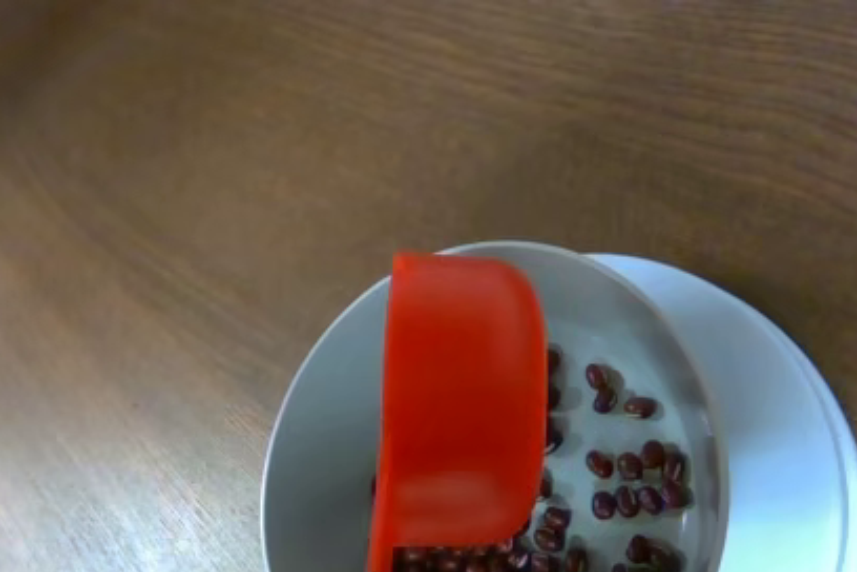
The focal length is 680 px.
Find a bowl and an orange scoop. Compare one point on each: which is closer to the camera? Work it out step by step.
Bowl: at (605, 324), depth ≈ 17.4 cm
Orange scoop: at (465, 337), depth ≈ 10.9 cm
Depths: 10.9 < 17.4
Closer to the camera: orange scoop
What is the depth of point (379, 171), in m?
0.324
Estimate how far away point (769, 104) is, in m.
0.229
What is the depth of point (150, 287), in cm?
40.5
